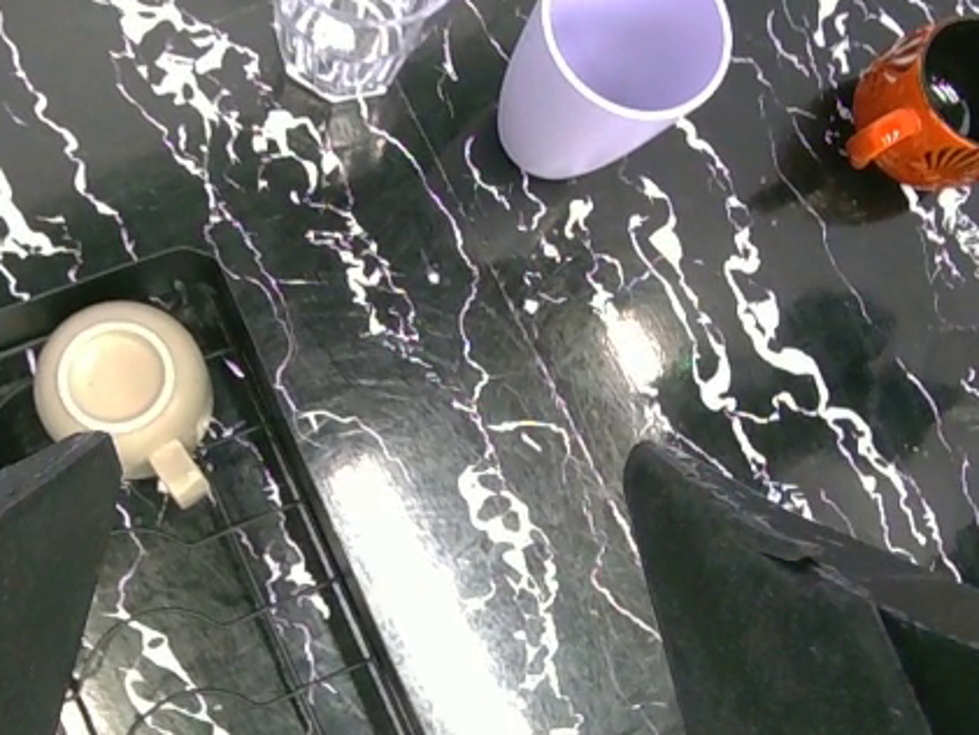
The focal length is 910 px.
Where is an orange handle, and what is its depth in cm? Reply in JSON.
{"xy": [898, 124], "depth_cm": 42.2}
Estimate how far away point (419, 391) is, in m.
0.419
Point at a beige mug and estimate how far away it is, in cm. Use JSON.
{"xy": [124, 373], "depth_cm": 32.1}
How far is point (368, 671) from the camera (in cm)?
39.4
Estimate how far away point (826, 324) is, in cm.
46.1
